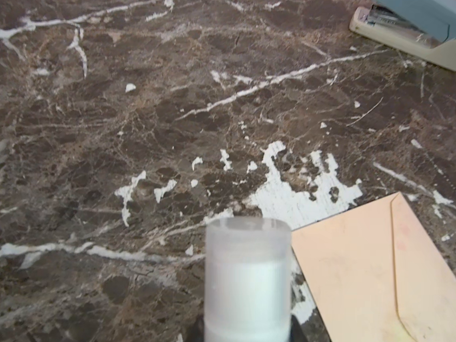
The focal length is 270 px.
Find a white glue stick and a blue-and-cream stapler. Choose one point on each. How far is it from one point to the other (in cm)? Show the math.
White glue stick: at (248, 297), depth ~ 6.8 cm
Blue-and-cream stapler: at (419, 20), depth ~ 30.9 cm
Offset in the image plane ~ 28.0 cm
Depth offset = 30.9 - 6.8 = 24.1 cm
Straight-line distance = sqrt(offset in the image plane**2 + depth offset**2) = sqrt(28.0**2 + 24.1**2) = 36.9 cm
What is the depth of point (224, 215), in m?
0.207
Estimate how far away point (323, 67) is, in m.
0.306
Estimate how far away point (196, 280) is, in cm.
18.3
